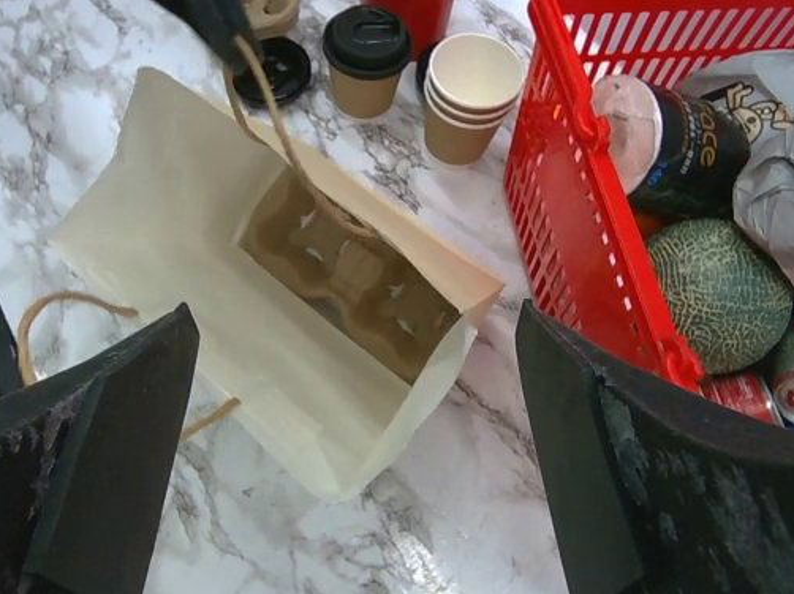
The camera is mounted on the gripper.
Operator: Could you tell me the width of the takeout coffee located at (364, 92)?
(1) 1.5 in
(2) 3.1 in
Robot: 2
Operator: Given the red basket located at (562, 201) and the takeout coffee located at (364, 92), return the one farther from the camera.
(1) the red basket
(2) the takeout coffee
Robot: 2
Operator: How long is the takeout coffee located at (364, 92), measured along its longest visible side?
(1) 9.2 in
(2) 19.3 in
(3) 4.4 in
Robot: 3
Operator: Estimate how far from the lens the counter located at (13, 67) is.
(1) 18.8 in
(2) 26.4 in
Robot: 2
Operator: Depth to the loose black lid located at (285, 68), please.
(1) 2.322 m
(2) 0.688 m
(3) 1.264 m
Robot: 2
